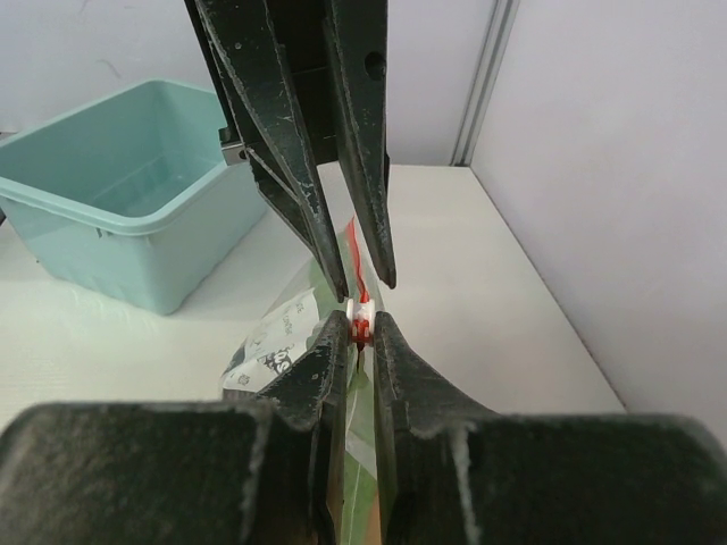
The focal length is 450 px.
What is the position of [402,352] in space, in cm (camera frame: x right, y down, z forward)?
(0.9, 1.9, 10.7)

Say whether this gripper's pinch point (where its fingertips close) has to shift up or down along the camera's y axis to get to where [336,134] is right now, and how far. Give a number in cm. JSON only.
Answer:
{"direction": "up", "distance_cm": 7.8}

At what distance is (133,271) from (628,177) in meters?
0.520

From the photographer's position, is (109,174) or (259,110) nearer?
(259,110)

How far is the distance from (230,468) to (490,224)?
0.707 m

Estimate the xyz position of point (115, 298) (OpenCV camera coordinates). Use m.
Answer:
(-0.277, 0.029, 0.484)

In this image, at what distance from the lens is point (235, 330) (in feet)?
1.578

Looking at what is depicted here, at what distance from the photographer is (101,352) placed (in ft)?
1.442

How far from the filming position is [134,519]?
0.029m

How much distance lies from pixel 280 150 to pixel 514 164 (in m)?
0.621

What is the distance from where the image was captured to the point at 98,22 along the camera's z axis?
630mm

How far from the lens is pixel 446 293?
569mm

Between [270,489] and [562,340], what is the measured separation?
557 millimetres

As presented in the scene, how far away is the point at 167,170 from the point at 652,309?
0.645m

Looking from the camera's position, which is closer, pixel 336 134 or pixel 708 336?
pixel 336 134

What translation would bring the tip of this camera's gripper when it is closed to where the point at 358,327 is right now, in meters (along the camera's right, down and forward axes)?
(-0.001, 0.000, -0.011)

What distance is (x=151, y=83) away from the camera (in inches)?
22.90

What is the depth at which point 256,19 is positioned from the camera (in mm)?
140

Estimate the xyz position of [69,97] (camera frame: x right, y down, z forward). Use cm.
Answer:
(-46.9, -27.6, 69.2)

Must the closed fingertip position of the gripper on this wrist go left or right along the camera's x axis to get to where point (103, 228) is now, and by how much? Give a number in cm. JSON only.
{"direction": "left", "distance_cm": 22.1}

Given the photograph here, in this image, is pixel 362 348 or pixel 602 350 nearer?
pixel 362 348

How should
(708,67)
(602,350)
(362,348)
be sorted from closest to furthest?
(362,348)
(708,67)
(602,350)

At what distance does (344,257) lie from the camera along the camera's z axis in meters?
0.187

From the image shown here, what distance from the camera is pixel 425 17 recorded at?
0.694 m

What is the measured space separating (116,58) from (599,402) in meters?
0.805

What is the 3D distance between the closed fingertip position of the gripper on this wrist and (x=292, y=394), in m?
0.069

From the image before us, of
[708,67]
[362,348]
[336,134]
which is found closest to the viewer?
[362,348]
